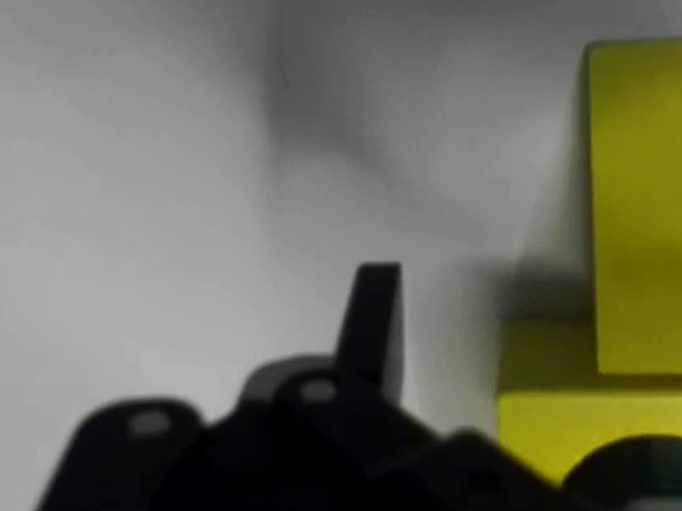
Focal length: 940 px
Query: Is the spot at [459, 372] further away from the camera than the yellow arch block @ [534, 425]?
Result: Yes
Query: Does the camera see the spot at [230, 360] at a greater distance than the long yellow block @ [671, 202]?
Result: Yes
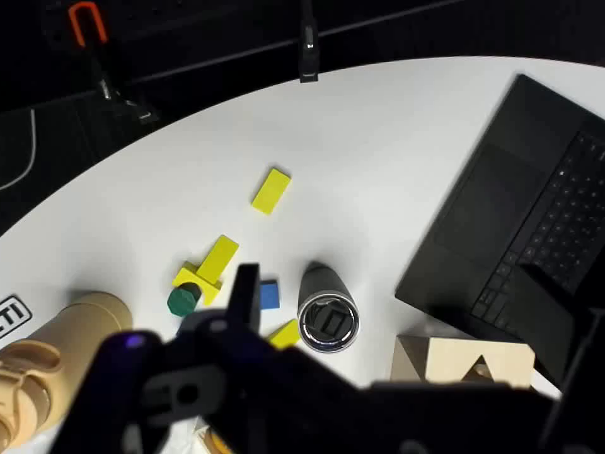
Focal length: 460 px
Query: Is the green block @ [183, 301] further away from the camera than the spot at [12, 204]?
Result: No
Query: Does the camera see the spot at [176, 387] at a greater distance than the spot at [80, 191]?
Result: No
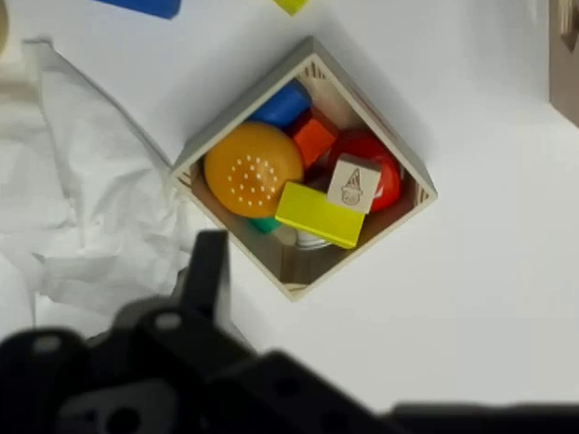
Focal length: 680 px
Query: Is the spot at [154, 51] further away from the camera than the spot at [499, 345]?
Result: No
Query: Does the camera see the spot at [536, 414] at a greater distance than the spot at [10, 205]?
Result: No
